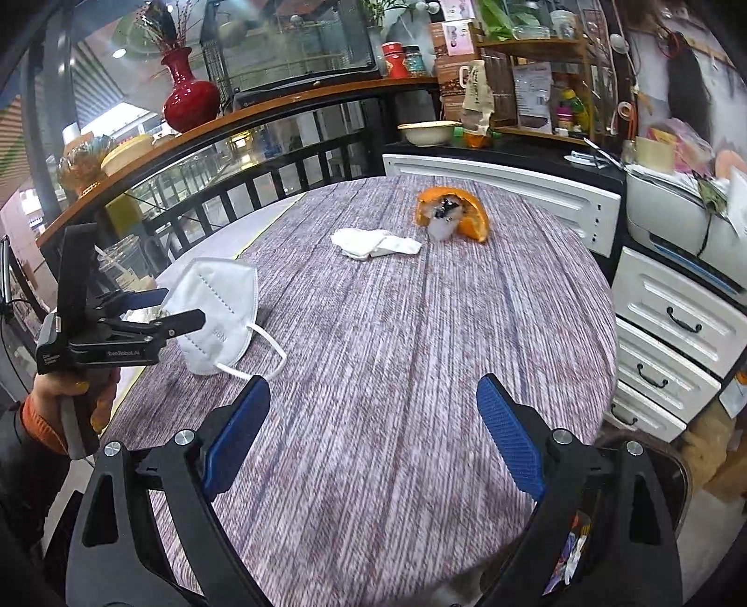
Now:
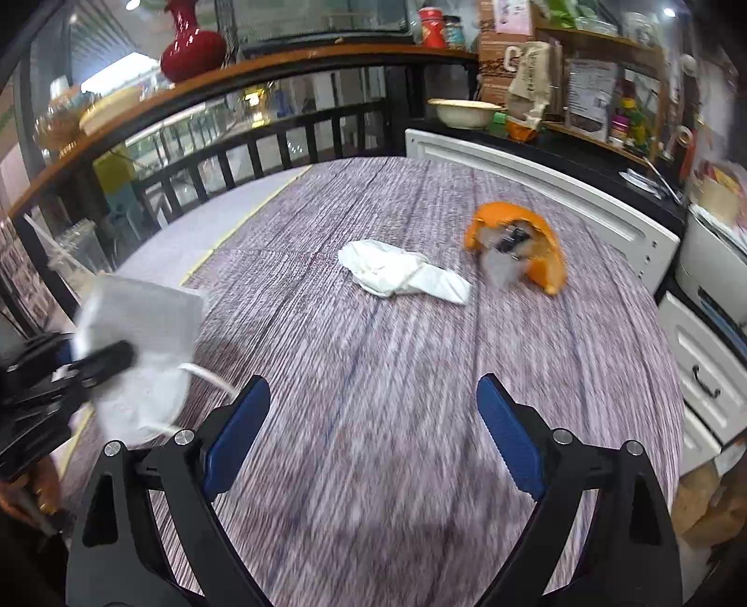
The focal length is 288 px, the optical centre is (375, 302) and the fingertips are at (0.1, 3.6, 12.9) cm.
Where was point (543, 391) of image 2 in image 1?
[474, 292]
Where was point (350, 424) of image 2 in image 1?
[343, 324]
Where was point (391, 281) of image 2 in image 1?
[366, 247]
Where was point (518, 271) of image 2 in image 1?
[452, 228]
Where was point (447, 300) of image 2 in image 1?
[405, 254]
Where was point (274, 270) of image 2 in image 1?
[287, 258]
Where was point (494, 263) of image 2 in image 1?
[435, 226]
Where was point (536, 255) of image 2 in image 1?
[464, 216]
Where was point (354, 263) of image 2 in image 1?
[341, 240]
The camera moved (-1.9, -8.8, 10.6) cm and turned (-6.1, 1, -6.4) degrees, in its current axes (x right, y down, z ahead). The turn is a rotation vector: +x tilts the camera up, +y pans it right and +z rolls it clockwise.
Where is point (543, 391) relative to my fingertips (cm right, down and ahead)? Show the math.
In image 1: (474, 292)
Lens distortion: too large to triangulate
Estimated depth: about 16.5 cm
Right of the camera: about 11.5 cm
Down from the camera: about 6.0 cm
From the fingertips = (right, down, depth) - fingertips = (11.5, 6.0, 16.5) - (0.1, 3.6, 12.9) = (11.4, 2.4, 3.6) cm
Between the fingers? no
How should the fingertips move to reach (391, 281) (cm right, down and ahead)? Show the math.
In image 1: (366, 247)
Lens distortion: small
With the camera's turn undone = (366, 247) rotated by (6.1, -1, 6.4) degrees = (369, 213)
Shift in y = 213 - 281 = -68 px
Pixels from centre = 213 - 302 = -89 px
Depth = (focal length * move down - pixels from centre * move ahead) / shift = (288 * (-8.8) - (-89) * 10.6) / (-68) = (-2534.4 - (-943.4)) / (-68) = -1591 / (-68) = 23.4 cm
Right of the camera = (x - centre x) * depth / focal length = (391 - 375) * 23.4 / 288 = 1.3 cm
Down from the camera = (y - centre y) * depth / focal length = (281 - 302) * 23.4 / 288 = -1.7 cm
From the fingertips = (right, down, depth) - fingertips = (1.3, -1.7, 23.4) - (0.1, 3.6, 12.9) = (1.2, -5.3, 10.5) cm
Between the fingers? no
